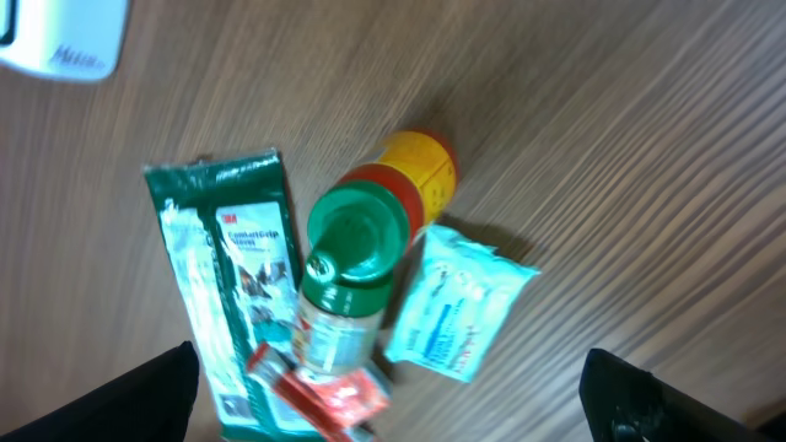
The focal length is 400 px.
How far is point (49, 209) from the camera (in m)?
0.412
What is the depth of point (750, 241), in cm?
25.7
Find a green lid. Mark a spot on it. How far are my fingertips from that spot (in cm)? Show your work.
Where the fingertips would meet: pixel (388, 366), depth: about 9.5 cm
Green lid: pixel (359, 225), depth: about 17.7 cm
Ahead = object depth - fingertip depth = 17.7 - 9.5 = 8.2 cm
Right of the fingertips: about -1.3 cm
Down from the fingertips: about -3.2 cm
Total distance = sqrt(ahead^2 + right^2 + down^2) = sqrt(8.2^2 + (-1.3)^2 + (-3.2)^2) = 8.9 cm
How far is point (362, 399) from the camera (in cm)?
34.5
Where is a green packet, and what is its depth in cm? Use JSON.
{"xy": [219, 200], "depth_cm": 34.2}
